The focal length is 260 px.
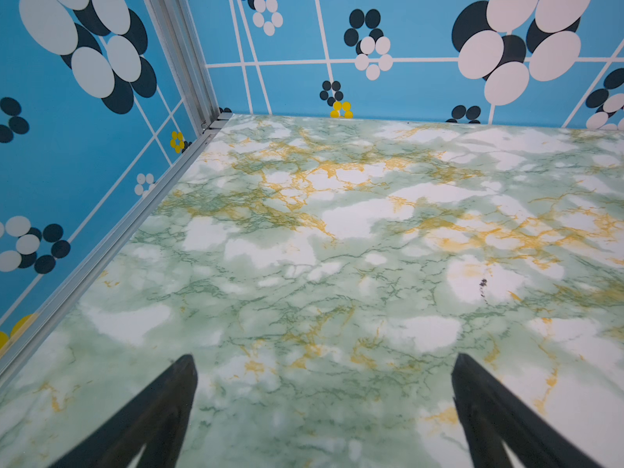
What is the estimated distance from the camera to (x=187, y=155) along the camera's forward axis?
0.421 meters

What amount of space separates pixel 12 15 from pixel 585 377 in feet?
1.648

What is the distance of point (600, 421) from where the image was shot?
5.97 inches

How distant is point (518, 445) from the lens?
6.5 cm

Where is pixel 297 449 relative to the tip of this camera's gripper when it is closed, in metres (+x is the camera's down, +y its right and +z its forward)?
(0.066, -0.010, 0.057)

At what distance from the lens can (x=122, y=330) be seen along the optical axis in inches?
8.02

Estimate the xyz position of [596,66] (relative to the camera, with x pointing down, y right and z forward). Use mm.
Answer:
(-213, 388, 331)

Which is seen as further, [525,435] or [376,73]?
[376,73]

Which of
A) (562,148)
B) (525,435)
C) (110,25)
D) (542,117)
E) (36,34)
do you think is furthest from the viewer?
(542,117)

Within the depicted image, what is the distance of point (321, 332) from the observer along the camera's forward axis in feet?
0.635

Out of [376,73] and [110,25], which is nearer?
[110,25]

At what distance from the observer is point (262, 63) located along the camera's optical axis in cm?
40.5

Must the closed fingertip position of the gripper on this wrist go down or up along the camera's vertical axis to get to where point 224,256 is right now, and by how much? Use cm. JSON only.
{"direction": "up", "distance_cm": 2.7}

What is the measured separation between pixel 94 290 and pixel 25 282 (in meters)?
0.091

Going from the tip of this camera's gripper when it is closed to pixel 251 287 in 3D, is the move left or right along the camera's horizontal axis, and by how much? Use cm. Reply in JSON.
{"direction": "left", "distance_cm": 5.2}

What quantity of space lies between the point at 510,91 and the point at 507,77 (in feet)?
0.076

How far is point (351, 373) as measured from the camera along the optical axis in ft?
0.576

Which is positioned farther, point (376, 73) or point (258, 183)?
point (376, 73)

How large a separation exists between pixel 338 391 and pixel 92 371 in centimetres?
16.6

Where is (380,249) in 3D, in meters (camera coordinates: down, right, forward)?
(0.012, 0.064, 0.240)

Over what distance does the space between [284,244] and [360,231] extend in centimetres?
7.4

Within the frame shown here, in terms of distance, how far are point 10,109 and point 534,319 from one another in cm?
45.3

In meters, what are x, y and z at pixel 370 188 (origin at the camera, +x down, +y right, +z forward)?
(-0.050, 0.068, 0.297)

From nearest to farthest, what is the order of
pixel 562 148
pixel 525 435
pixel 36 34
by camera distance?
1. pixel 525 435
2. pixel 36 34
3. pixel 562 148

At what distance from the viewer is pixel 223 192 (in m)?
0.304

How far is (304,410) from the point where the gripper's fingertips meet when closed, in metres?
0.087

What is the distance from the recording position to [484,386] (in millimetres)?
78
